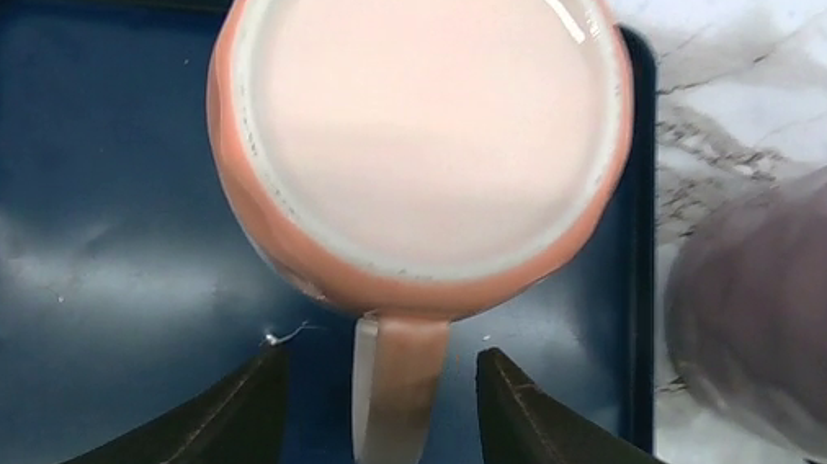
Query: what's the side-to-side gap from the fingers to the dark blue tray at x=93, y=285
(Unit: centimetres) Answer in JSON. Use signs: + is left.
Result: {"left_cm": 8.8}
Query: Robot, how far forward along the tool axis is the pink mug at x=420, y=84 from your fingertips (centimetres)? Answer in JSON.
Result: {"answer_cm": 1.2}
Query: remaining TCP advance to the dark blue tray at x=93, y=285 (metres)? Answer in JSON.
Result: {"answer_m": 0.042}
